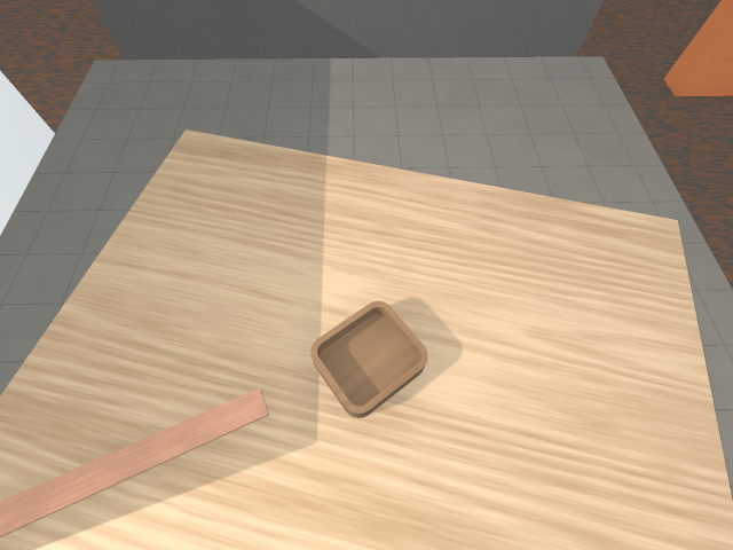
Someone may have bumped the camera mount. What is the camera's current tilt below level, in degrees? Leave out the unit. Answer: 61
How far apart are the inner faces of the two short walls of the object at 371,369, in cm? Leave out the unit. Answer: 6.7
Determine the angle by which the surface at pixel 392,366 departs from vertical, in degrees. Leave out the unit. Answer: 90
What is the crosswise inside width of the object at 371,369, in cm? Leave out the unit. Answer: 5.8
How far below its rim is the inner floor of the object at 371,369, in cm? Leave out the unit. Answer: 1.6
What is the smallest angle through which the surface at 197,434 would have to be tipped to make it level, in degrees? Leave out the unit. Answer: 0
